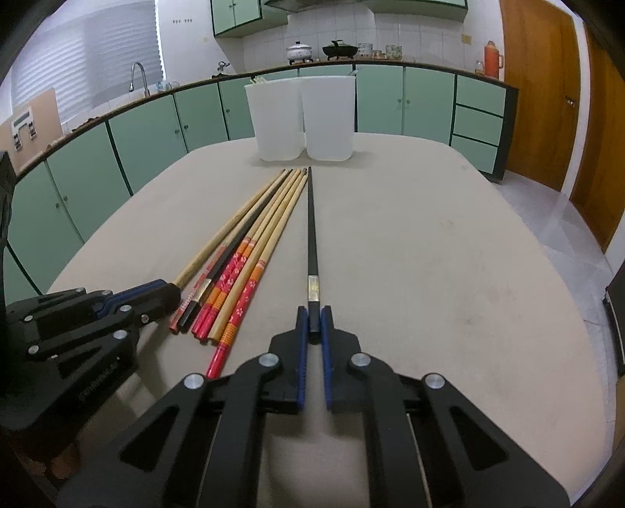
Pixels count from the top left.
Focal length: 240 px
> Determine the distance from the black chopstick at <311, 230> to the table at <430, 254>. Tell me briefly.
~9.5 cm
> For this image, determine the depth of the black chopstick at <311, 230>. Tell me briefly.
Somewhere near 19.2 cm.
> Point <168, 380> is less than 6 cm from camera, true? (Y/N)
N
